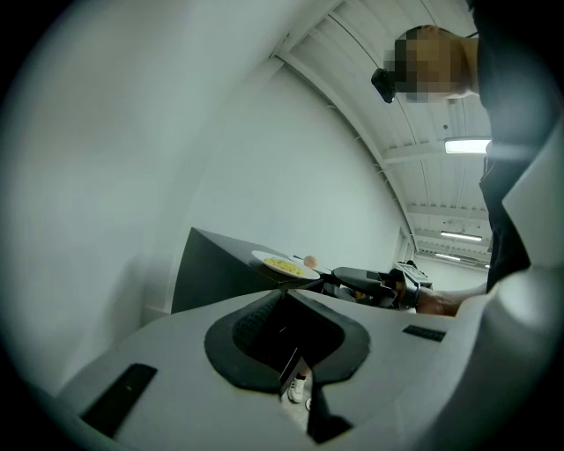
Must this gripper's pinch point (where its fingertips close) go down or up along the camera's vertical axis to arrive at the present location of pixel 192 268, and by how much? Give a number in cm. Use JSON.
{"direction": "down", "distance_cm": 6.1}

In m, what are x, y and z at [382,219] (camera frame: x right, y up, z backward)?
(1.809, 0.096, -2.090)

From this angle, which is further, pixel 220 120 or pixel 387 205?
pixel 387 205

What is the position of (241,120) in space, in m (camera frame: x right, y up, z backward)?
(-0.289, 0.752, -0.786)

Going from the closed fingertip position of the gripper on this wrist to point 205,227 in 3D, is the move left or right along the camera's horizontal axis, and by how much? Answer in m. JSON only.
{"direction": "left", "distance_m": 0.479}

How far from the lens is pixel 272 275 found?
20.3cm

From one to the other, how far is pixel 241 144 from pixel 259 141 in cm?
14.2

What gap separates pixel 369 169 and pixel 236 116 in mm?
1937

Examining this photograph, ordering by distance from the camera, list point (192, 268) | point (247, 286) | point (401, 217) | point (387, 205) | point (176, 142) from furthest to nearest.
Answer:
point (401, 217), point (387, 205), point (176, 142), point (192, 268), point (247, 286)

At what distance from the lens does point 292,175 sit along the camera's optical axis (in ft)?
3.435

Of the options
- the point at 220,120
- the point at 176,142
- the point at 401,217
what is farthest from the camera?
the point at 401,217

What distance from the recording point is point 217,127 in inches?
27.61

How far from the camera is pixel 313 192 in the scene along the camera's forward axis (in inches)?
46.46

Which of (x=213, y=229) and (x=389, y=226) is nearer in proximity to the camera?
(x=213, y=229)

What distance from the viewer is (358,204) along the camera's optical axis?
1.607 metres

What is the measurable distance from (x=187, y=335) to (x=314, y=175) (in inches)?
50.38

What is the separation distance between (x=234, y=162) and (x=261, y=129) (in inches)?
13.96

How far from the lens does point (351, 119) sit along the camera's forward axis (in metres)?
1.306

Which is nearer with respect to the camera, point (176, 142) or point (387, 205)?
point (176, 142)

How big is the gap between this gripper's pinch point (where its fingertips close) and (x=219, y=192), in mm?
821

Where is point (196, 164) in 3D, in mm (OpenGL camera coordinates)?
(-510, 364, -676)

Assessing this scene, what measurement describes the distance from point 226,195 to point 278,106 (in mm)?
902

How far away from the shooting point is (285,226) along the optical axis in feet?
3.479

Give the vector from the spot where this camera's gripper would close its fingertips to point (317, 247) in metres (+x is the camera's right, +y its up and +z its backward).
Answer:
(0.340, -0.164, -1.167)

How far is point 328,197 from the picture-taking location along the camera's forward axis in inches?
50.75

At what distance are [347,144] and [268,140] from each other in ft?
3.703

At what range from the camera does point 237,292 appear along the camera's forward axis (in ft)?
0.682
